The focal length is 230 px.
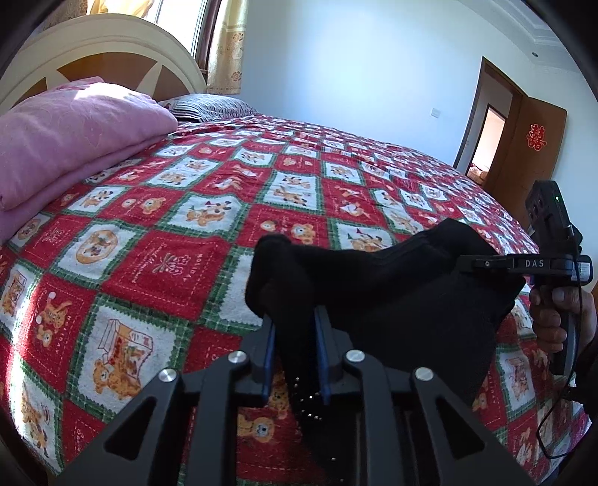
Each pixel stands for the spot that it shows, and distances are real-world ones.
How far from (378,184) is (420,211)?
0.358 feet

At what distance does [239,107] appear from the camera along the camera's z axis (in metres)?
1.04

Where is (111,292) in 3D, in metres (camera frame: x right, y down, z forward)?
(-0.147, 0.030, 0.142)

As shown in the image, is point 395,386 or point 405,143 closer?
point 395,386

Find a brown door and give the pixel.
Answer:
(531, 135)

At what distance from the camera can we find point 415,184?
1.822 feet

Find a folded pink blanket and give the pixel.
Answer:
(67, 131)

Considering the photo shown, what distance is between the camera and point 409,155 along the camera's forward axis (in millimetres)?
1054

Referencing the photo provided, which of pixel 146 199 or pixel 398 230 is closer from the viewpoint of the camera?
pixel 146 199

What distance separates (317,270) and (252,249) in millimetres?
92

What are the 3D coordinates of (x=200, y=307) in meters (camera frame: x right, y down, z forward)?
(-0.067, 0.038, 0.154)

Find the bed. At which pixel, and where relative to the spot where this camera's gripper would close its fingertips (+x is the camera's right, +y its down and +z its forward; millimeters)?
[209,209], offset (-97, -88, 124)

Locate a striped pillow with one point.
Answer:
(209,107)

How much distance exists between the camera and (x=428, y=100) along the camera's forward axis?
162.0cm

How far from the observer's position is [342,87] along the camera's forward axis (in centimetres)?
170.4

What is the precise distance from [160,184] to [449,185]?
928mm

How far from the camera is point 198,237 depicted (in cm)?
21.3

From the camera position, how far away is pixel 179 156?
1.304 ft

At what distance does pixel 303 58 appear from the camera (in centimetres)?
154.0
